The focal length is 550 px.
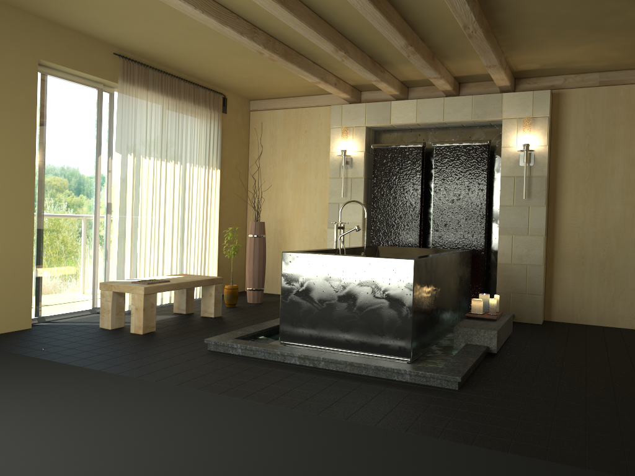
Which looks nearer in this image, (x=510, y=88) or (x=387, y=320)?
(x=387, y=320)

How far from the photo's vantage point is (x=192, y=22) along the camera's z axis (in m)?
4.69

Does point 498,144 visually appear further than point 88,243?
Yes

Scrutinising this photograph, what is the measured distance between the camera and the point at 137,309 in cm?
463

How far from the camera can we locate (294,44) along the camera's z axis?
5.18 metres

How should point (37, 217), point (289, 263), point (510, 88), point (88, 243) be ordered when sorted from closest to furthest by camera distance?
point (289, 263), point (37, 217), point (88, 243), point (510, 88)

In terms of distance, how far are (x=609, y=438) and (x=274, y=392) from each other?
5.69ft

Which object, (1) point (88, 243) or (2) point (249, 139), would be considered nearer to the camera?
(1) point (88, 243)

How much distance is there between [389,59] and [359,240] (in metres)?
2.13

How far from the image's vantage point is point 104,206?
5652mm

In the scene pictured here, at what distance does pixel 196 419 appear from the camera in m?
2.71

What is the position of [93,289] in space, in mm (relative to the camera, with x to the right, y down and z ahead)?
(-2248, 603, 5513)

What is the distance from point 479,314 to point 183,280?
107 inches

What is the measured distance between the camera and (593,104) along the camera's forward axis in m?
5.78

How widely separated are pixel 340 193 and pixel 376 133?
882 mm

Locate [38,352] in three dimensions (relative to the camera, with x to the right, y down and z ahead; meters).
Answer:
(-1.98, 0.87, 3.91)

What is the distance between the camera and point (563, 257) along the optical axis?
590 centimetres

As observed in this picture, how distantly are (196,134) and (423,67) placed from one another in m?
2.80

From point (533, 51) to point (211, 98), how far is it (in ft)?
12.2

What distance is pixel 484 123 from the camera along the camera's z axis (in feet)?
20.0

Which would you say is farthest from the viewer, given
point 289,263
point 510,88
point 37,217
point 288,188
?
point 288,188

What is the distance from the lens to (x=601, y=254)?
18.8 ft

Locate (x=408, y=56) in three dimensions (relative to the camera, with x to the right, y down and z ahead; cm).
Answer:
(82, -156, 497)
